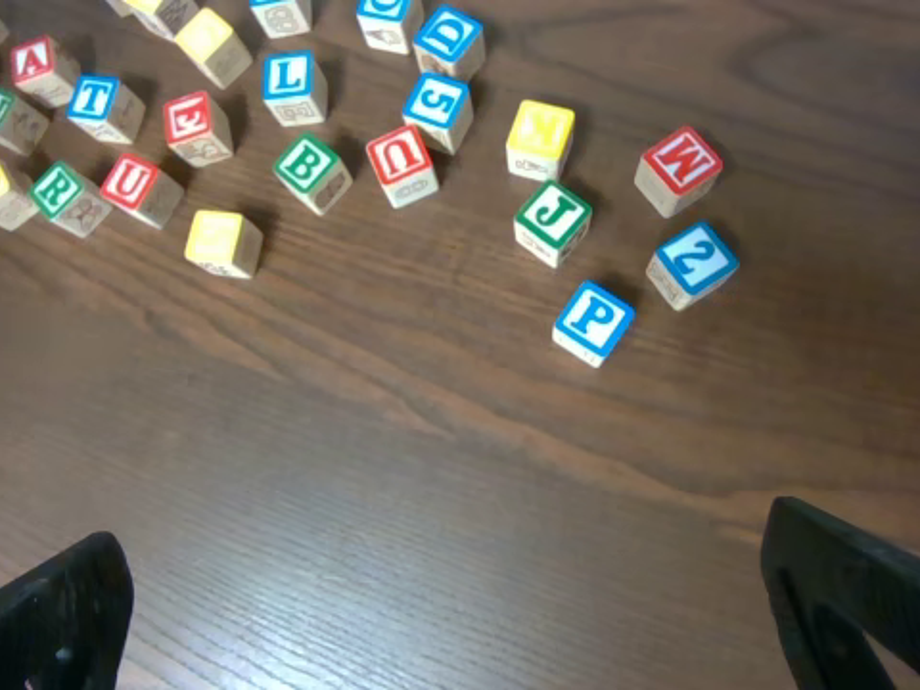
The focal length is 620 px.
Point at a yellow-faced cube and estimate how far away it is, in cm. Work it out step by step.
Pixel: (541, 135)
Opposite edges: (531, 177), (548, 106)
Size in pixels = √((548 - 531)² + (177 - 106)²) = 73 px
True size ≈ 3.8 cm
Depth = focal length × true size / size in pixels = 620 × 3.8 / 73 = 32.3 cm
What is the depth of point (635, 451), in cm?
32.2
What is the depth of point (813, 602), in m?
0.083
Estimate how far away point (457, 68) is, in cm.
35.8
